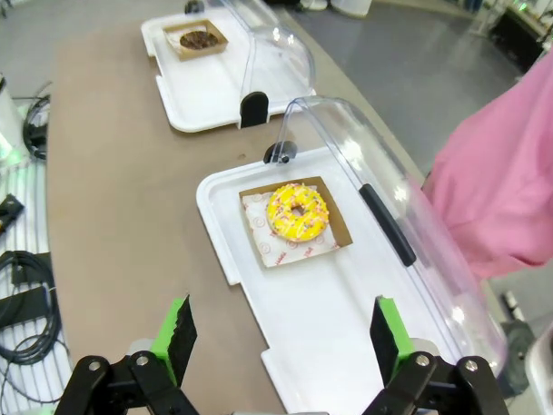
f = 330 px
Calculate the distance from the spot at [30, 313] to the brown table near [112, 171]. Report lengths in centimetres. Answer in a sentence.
distance from the spot at [30, 313] to the brown table near [112, 171] is roughly 32.8 centimetres
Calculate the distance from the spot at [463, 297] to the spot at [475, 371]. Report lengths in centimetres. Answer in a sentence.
distance from the spot at [463, 297] to the spot at [475, 371] is roughly 26.5 centimetres
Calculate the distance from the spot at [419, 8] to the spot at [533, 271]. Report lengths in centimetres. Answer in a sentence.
distance from the spot at [419, 8] to the spot at [533, 271] is roughly 352.4 centimetres
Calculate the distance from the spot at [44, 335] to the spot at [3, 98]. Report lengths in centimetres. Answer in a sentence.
distance from the spot at [44, 335] to the spot at [3, 98] is roughly 56.7 centimetres
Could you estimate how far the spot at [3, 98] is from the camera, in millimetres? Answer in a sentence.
The spot at [3, 98] is at a depth of 568 millimetres.
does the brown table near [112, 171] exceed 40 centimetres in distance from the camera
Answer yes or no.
yes
